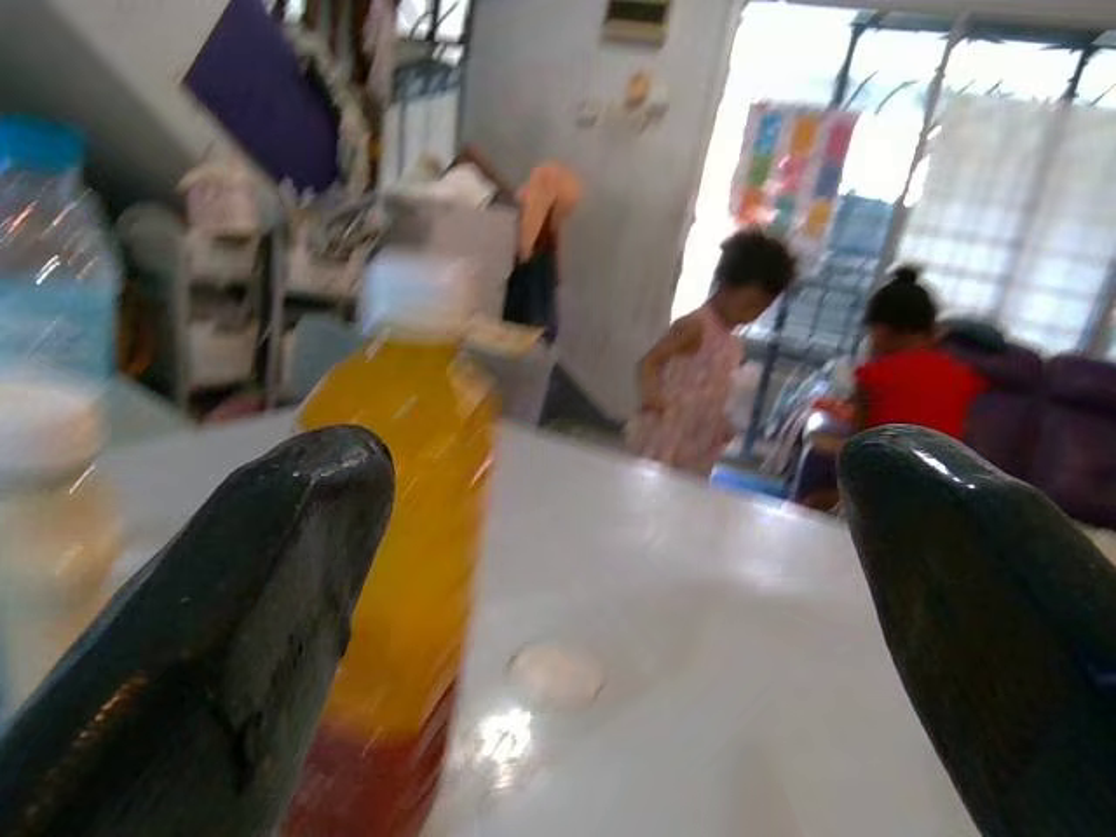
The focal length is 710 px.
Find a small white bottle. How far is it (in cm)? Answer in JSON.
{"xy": [60, 522], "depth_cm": 20.0}
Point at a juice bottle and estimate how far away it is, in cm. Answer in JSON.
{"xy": [374, 766], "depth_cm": 20.8}
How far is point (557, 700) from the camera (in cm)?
33.4
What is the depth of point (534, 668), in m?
0.35
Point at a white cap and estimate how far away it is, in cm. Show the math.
Location: (415, 292)
Endpoints: (363, 291), (473, 291)
Size in pixels = 473 - 363 = 110 px
Physical size ~ 3.0 cm
Distance = focal length * physical size / size in pixels = 710 * 3.0 / 110 = 19.4 cm
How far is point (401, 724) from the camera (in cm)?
20.6
